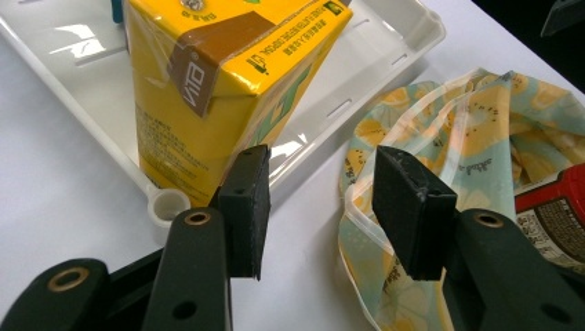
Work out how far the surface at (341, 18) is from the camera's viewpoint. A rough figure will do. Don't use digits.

one hundred two millimetres

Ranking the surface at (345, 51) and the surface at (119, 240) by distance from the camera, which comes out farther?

the surface at (345, 51)

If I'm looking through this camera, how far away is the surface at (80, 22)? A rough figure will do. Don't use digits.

one hundred ninety millimetres

